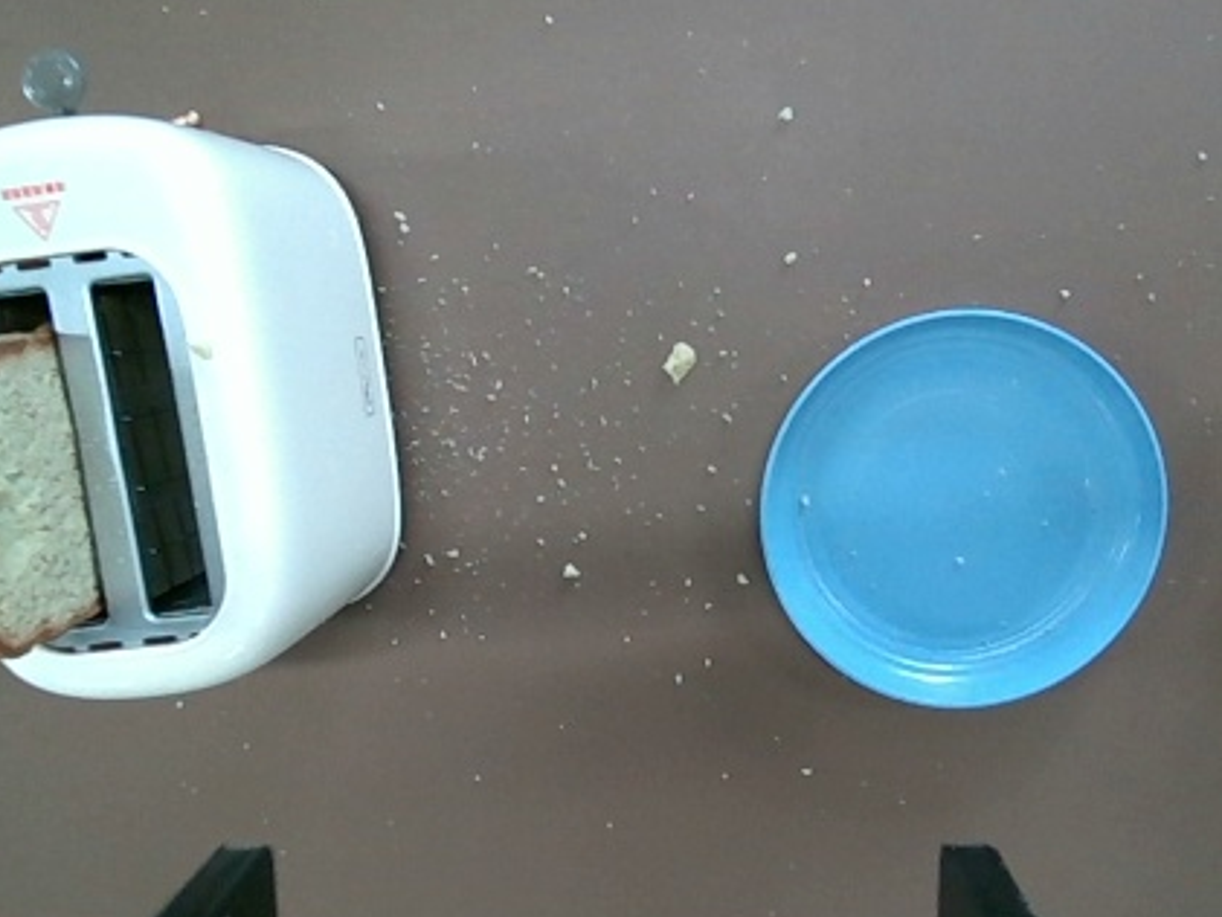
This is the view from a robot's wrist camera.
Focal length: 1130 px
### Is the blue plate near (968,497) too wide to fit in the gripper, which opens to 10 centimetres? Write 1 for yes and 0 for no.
1

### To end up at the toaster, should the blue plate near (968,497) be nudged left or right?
left

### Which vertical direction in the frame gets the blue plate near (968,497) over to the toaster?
up

